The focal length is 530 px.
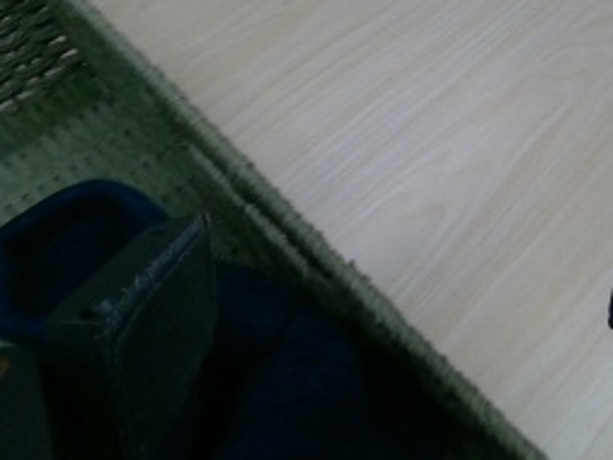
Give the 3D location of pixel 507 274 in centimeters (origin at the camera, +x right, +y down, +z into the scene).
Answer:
(10.9, 2.4, 27.4)

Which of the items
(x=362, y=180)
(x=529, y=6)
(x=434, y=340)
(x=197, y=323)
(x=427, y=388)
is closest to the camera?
(x=197, y=323)

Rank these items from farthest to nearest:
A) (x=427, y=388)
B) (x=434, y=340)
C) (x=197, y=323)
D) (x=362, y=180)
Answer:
1. (x=362, y=180)
2. (x=434, y=340)
3. (x=427, y=388)
4. (x=197, y=323)

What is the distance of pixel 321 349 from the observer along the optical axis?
157 millimetres

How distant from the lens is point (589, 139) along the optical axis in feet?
0.998

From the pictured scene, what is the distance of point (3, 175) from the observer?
0.316m

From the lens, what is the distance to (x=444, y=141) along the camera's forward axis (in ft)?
1.019

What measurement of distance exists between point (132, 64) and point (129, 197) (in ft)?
0.172

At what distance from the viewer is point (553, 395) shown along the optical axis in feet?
0.812

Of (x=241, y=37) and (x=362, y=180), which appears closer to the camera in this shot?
(x=362, y=180)

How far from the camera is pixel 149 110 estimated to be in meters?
0.251

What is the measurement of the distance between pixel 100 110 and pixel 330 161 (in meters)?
0.143

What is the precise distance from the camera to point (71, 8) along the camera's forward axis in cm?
22.1

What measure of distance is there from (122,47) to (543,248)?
22.7cm

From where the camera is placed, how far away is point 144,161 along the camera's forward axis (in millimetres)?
313

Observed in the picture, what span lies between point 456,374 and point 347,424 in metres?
0.032

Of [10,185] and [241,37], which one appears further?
[241,37]

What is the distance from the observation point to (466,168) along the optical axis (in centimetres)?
30.2

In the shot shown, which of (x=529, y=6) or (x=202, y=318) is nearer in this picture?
(x=202, y=318)

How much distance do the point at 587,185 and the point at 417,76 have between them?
0.412 ft

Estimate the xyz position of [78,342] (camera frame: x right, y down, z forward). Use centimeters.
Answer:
(-2.7, 1.3, 6.6)

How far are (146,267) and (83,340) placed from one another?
0.048ft

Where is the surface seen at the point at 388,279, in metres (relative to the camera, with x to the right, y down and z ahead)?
(0.045, 0.026, 0.279)
